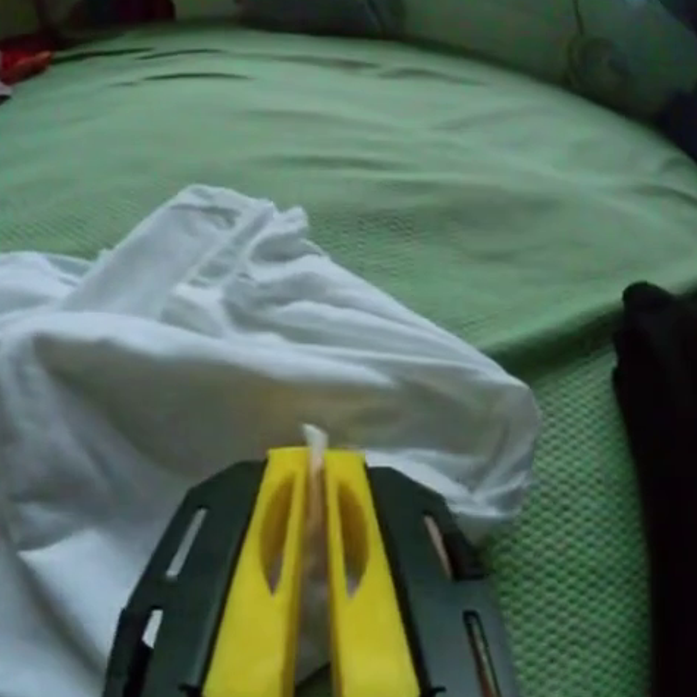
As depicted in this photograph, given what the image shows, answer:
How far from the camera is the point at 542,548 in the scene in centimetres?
19.6

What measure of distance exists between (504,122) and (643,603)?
73.0 centimetres

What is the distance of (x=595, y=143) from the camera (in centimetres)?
72.7

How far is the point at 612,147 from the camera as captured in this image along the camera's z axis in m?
0.749

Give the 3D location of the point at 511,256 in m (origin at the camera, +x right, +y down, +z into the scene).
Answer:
(0.145, -0.089, 0.366)

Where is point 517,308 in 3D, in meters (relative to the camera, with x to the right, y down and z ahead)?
(0.131, -0.036, 0.317)

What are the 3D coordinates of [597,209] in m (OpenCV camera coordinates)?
(0.310, -0.193, 0.475)

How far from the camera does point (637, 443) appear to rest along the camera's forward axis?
0.240 meters

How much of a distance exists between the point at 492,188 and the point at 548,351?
0.235 metres

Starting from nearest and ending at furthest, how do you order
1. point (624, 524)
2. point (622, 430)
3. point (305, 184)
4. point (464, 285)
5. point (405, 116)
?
point (624, 524)
point (622, 430)
point (464, 285)
point (305, 184)
point (405, 116)

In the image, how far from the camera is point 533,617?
17.1 cm

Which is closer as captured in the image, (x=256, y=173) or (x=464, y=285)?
(x=464, y=285)

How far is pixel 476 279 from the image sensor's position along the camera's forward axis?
0.335 meters

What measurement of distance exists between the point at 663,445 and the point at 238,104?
2.000 feet

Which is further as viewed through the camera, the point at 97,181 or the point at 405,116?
the point at 405,116

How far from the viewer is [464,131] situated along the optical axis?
578 millimetres

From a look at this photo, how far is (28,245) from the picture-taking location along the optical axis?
0.298m

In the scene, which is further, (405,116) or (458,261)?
(405,116)

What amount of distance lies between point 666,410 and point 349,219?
0.274 meters

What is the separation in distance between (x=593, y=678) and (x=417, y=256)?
0.320 metres

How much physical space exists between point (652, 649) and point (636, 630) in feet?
0.063

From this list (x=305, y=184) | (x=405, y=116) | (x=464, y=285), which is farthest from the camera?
(x=405, y=116)

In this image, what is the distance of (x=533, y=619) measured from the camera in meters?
0.170
